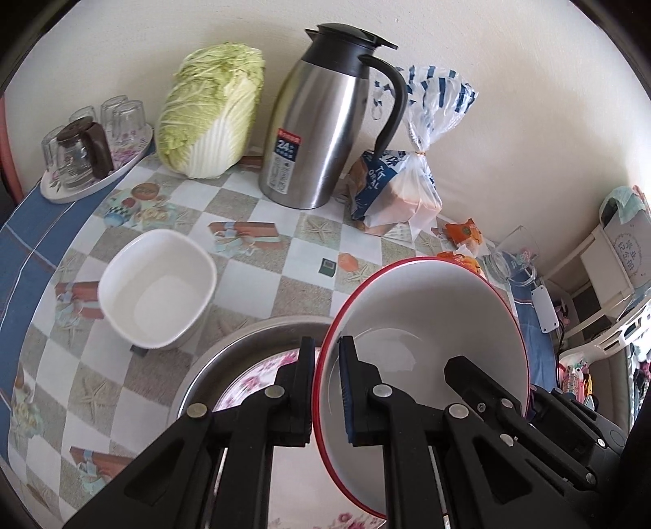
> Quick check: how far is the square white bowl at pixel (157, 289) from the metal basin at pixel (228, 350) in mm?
about 132 millimetres
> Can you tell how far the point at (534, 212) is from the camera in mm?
about 430 millimetres
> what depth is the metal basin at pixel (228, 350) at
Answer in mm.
about 179 millimetres
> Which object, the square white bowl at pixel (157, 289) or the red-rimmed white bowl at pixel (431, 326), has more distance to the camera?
the square white bowl
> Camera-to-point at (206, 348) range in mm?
about 225 millimetres
